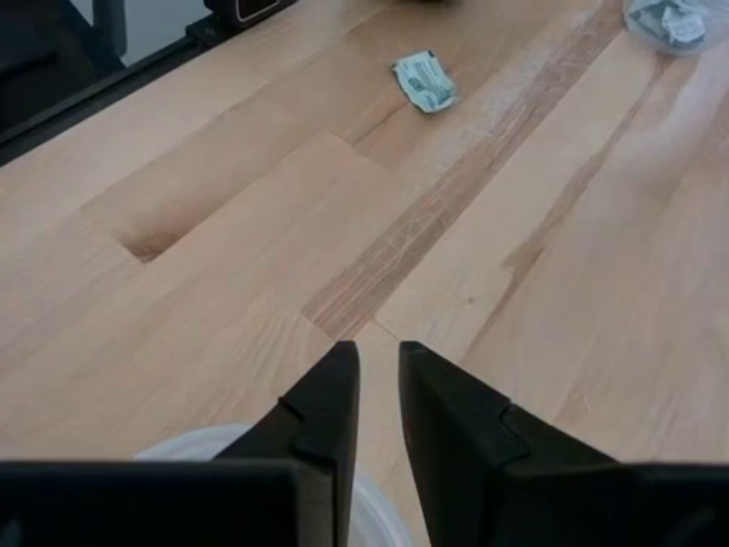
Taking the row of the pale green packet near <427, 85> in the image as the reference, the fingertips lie below it.
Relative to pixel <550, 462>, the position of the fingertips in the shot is higher.
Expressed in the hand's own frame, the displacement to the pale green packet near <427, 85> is 5.2 centimetres to the right, 6.1 centimetres up and 23.8 centimetres forward.
